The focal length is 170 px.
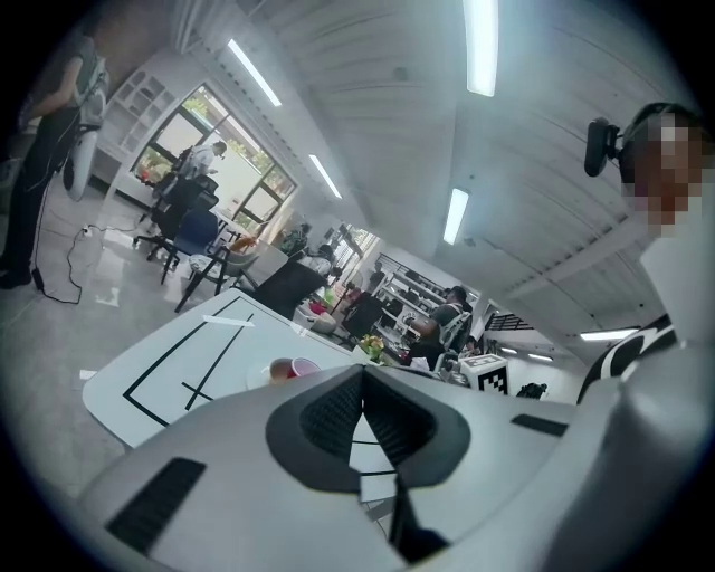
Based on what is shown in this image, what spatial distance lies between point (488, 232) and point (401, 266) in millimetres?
2561

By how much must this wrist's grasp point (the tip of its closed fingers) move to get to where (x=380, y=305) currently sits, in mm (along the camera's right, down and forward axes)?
(395, 341, 3188)

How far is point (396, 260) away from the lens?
182.03 inches

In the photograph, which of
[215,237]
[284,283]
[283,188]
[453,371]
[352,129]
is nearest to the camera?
[453,371]

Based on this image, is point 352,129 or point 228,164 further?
point 228,164

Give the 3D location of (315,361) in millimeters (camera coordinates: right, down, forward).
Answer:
(-142, 243, 504)

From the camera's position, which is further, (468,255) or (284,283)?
(468,255)

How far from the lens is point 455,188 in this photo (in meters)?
1.528

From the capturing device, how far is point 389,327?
336.0 cm

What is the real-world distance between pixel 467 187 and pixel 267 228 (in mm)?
4602

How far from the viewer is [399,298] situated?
11.520ft

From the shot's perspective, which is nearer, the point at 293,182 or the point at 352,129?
the point at 352,129

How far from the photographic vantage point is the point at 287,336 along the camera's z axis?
1.753 feet

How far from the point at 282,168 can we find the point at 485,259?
5.212 m

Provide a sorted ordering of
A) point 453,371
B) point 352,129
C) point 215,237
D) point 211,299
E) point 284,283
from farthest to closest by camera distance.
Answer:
point 352,129, point 215,237, point 284,283, point 211,299, point 453,371

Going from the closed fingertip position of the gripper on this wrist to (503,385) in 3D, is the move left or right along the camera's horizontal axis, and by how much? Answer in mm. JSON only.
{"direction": "right", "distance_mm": 197}

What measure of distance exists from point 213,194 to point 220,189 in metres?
2.124

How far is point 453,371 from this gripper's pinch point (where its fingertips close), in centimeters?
21.0

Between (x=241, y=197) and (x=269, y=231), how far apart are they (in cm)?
113.4

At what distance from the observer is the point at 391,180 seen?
8.400 feet

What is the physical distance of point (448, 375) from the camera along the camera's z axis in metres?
0.237

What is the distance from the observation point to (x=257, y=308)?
1.835 feet

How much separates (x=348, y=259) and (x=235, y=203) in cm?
313.0

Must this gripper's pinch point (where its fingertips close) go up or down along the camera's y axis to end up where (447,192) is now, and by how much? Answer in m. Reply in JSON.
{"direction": "up", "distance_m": 1.374}

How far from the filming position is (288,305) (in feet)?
4.573

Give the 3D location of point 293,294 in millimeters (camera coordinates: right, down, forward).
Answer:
(-549, 72, 1337)

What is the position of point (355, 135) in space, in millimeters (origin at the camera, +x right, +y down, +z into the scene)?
(-62, -2225, 2019)
